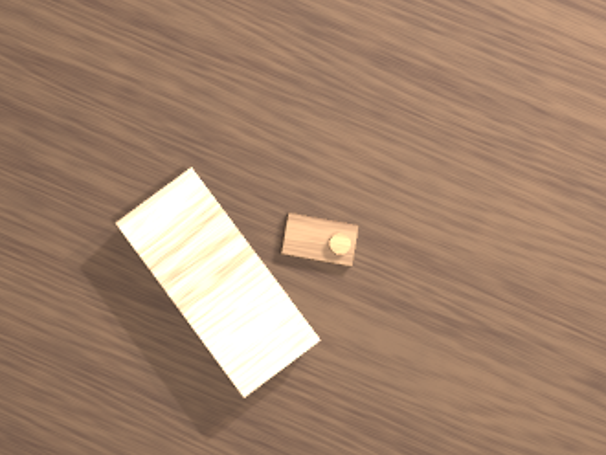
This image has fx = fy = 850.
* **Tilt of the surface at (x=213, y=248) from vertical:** 90 degrees
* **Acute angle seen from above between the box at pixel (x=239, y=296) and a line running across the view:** 53 degrees
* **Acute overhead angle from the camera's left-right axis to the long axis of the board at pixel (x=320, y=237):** 10 degrees
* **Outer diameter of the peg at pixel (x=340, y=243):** 2 cm
